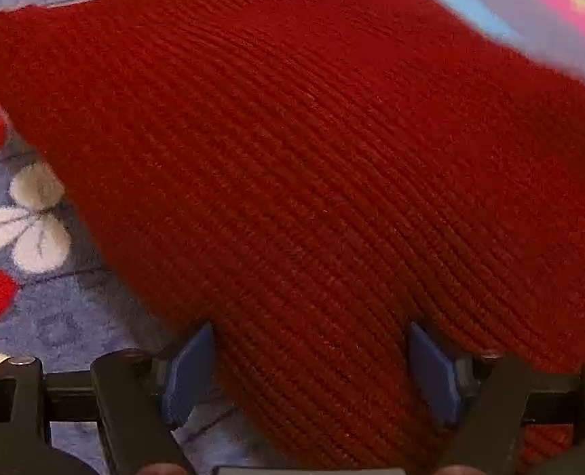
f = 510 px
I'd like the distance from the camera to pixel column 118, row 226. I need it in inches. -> The camera is 6.2 in from pixel column 118, row 226.
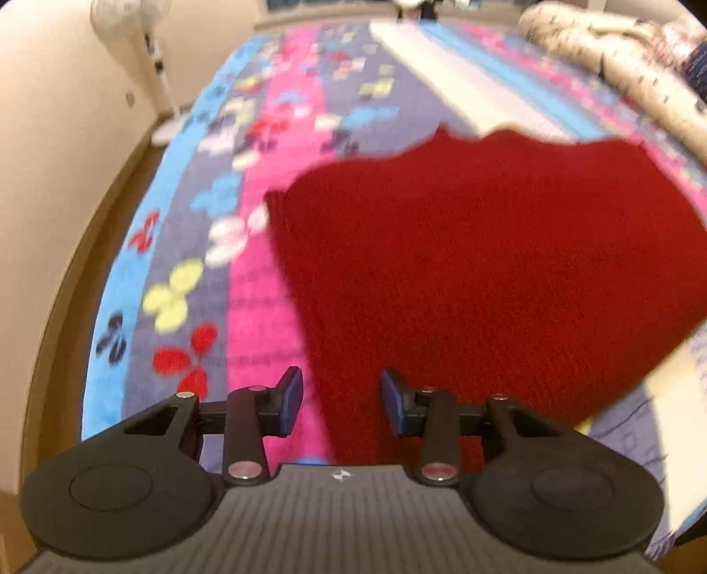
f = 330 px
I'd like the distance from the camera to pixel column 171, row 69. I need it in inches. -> The camera is 57.0 in from pixel column 171, row 69.
